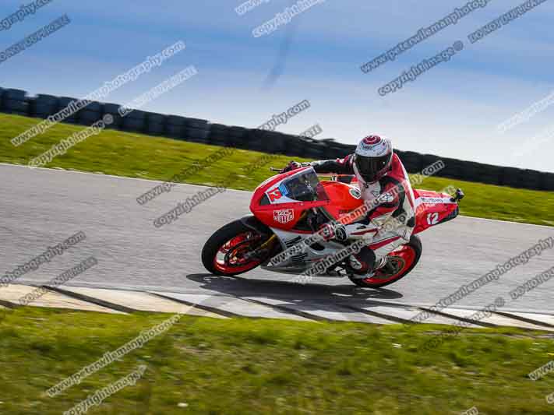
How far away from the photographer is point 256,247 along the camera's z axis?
15554 millimetres

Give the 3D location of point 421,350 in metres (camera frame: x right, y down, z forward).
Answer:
(1.15, 1.13, 11.96)

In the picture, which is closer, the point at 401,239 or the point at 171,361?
the point at 171,361

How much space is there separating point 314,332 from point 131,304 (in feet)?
5.55

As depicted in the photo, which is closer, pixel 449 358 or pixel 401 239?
pixel 449 358

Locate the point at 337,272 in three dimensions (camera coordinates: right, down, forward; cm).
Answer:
(64, 69, 1597)

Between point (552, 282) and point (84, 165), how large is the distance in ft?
35.4

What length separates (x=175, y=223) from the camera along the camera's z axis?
1992 cm

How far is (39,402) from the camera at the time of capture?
8.65m

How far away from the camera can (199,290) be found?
14561 mm

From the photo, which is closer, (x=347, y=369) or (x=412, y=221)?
(x=347, y=369)

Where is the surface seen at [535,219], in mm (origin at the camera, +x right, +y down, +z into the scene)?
(5270, 254, 30794)

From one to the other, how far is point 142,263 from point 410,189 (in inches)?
115

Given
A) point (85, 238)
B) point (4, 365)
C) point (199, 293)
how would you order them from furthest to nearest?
point (85, 238) > point (199, 293) > point (4, 365)

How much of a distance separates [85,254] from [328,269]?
2.54 metres

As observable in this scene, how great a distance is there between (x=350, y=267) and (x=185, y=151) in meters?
18.1

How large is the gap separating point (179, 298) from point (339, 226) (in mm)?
2085

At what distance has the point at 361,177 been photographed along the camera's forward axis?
51.5 ft

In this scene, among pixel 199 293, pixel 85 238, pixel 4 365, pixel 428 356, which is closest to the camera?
pixel 4 365

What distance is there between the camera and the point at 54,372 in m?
9.45

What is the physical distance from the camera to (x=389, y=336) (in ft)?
41.0

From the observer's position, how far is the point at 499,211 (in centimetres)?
3137

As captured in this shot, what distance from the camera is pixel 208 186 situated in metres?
27.0
